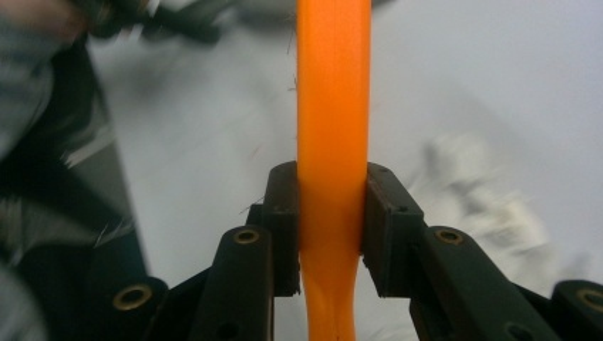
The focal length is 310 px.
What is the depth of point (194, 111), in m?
0.296
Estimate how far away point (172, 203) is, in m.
0.260
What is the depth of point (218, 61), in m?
0.316
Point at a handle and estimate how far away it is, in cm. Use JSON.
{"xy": [334, 107], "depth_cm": 8.7}
